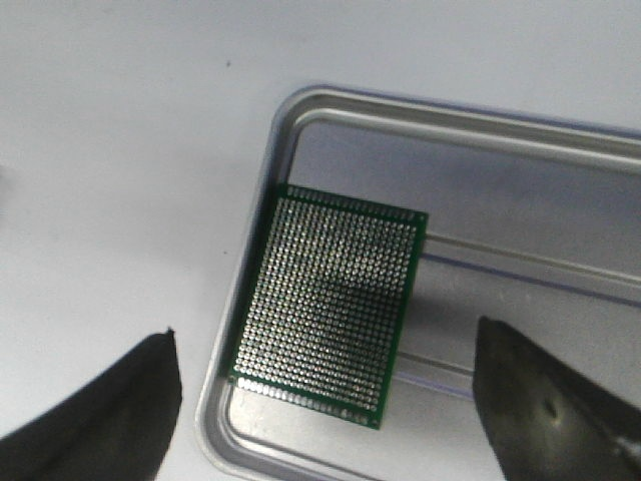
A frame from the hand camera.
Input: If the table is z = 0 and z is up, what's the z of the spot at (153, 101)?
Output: 0.0 cm
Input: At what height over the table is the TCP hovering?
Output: 7.4 cm
